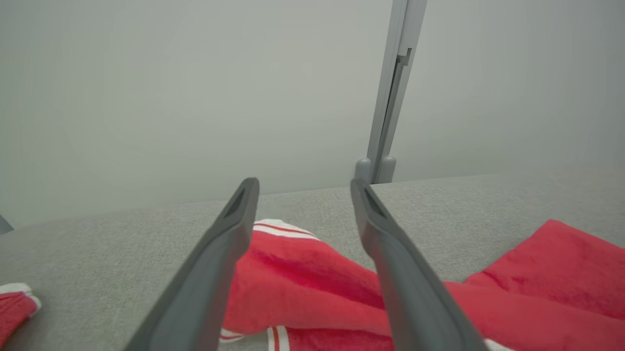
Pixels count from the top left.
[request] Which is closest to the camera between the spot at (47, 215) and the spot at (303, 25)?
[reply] the spot at (303, 25)
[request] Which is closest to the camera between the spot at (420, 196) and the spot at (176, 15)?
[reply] the spot at (420, 196)
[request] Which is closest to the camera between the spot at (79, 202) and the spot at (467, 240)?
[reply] the spot at (467, 240)
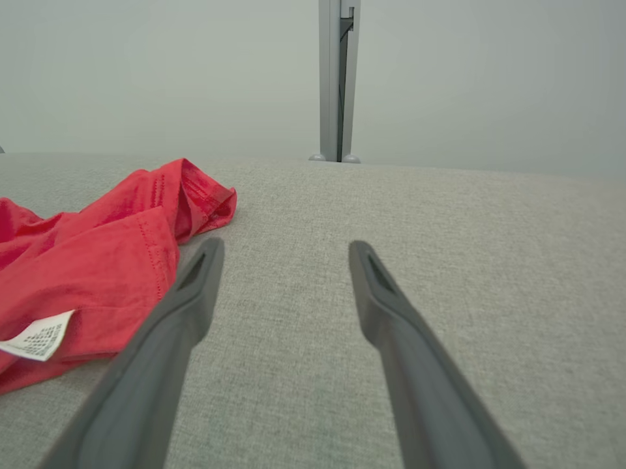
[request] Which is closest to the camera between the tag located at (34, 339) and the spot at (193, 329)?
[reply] the spot at (193, 329)
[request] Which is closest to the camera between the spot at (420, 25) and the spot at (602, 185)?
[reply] the spot at (602, 185)
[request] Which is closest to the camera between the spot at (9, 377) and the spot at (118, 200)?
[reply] the spot at (9, 377)
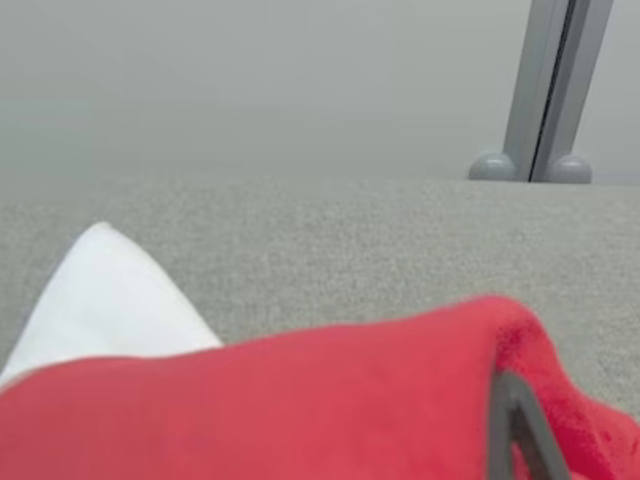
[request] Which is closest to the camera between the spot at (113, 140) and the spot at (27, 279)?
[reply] the spot at (27, 279)
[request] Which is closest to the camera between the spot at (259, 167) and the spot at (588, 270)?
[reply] the spot at (588, 270)
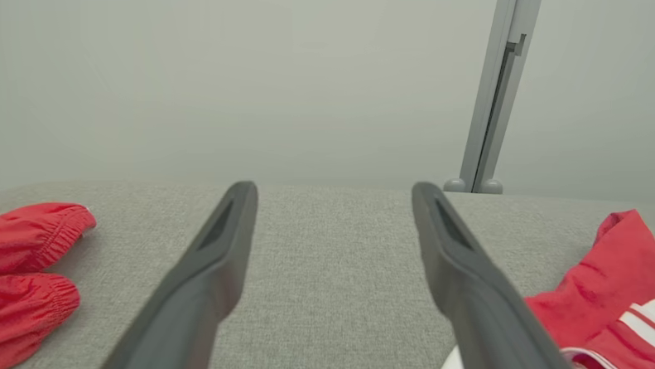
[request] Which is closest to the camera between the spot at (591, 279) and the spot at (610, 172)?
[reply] the spot at (591, 279)
